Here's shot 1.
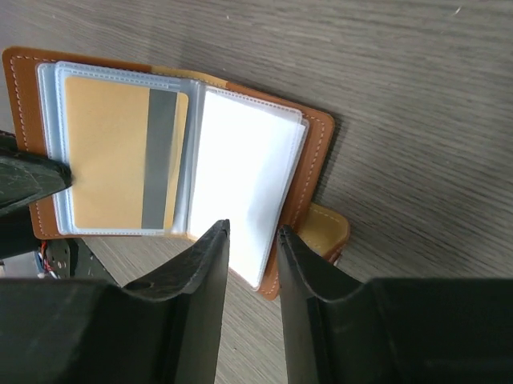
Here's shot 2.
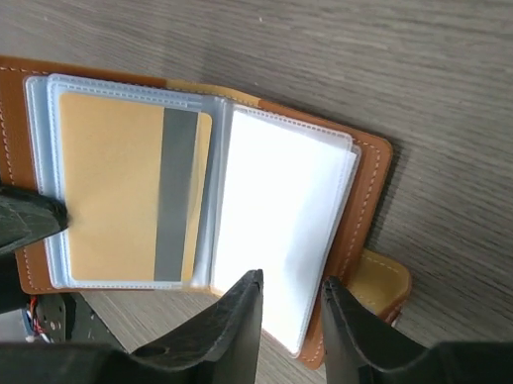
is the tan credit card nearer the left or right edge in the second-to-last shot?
left
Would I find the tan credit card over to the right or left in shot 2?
left
